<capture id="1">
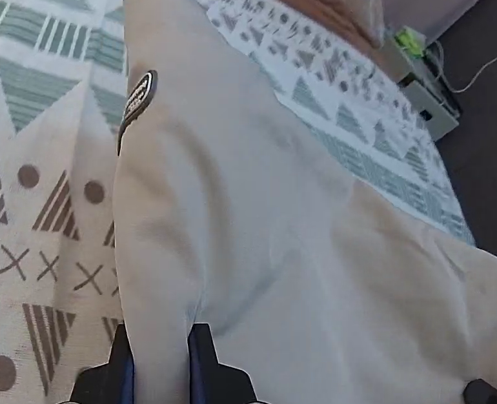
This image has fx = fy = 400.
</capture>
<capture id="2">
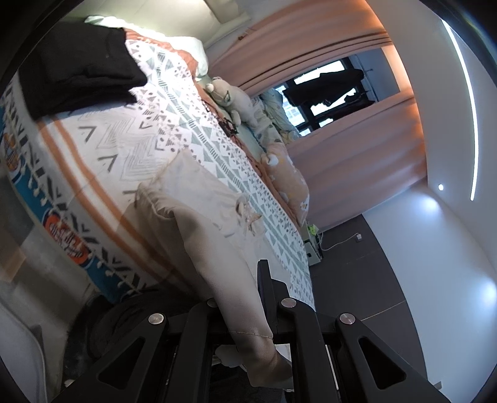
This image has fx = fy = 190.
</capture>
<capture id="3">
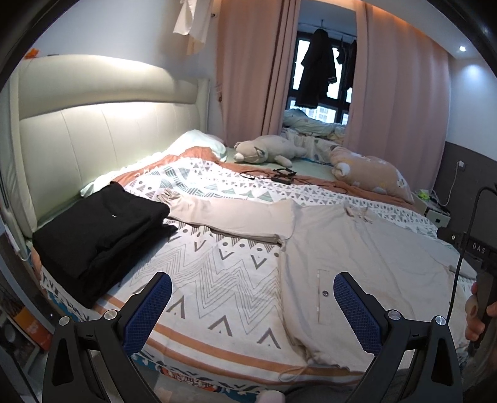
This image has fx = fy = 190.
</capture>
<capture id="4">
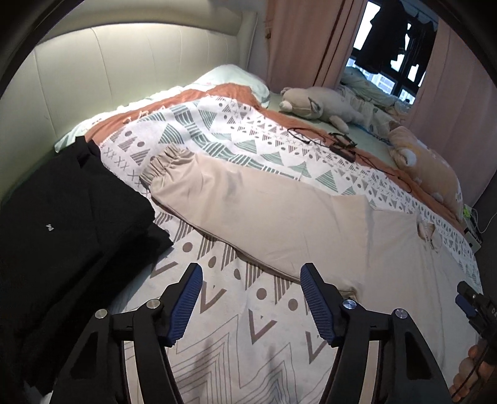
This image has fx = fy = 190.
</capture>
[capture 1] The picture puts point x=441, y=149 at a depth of 166 cm.
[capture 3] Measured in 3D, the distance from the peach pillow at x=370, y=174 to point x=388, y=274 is 92 cm.
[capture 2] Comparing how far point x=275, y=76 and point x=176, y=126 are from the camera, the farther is point x=275, y=76.
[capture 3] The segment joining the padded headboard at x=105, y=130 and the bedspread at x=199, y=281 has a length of 79 cm.
